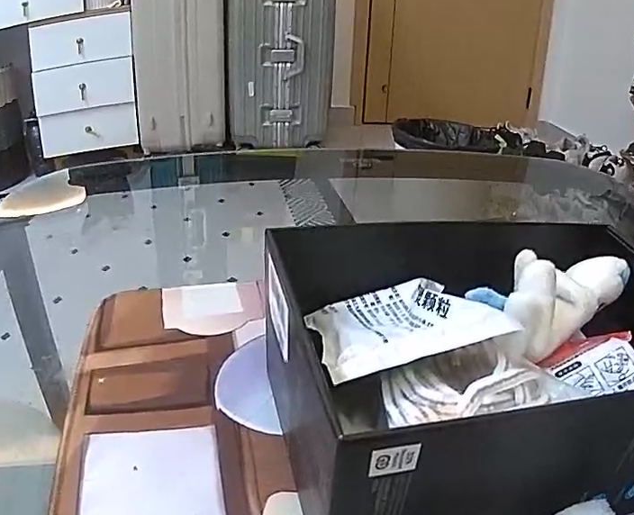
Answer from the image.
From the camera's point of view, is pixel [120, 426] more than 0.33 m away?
no
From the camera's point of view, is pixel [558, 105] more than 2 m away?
yes
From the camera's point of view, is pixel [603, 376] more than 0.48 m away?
no
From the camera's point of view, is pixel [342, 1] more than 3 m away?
no
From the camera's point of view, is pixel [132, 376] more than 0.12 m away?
yes
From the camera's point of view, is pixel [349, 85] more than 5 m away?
no
